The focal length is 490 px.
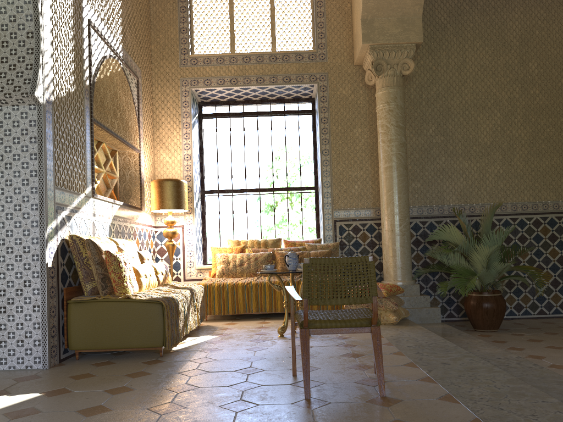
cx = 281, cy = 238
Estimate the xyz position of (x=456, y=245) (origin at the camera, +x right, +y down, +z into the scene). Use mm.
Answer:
(3525, 144, 9798)

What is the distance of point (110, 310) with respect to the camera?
6025 millimetres

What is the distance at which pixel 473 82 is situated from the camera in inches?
423

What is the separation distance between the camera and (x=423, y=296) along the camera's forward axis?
9479mm

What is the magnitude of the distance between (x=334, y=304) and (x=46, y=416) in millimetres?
2525

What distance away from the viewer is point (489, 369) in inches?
195

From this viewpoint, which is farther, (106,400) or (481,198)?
(481,198)

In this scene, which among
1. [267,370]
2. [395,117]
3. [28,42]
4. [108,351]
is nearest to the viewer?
[267,370]

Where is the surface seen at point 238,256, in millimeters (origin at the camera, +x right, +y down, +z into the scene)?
(-882, 383, 9954)

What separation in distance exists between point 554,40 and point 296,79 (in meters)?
5.78

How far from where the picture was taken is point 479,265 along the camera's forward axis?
8.99 meters

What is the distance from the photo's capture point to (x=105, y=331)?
6.02 meters

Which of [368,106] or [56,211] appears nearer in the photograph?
[56,211]

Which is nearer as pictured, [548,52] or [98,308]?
[98,308]

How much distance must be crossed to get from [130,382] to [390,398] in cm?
257

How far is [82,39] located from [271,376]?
5493 mm

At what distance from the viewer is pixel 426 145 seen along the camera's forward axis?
35.2 ft

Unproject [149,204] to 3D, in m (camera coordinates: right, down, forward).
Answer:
(-2.78, -0.71, 10.27)

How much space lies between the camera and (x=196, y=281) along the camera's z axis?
10656mm

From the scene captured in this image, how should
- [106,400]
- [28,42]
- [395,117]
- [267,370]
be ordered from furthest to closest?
[395,117], [28,42], [267,370], [106,400]

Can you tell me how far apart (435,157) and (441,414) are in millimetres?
8005

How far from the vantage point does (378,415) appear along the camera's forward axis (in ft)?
12.1

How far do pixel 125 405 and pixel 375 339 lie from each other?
2.24m
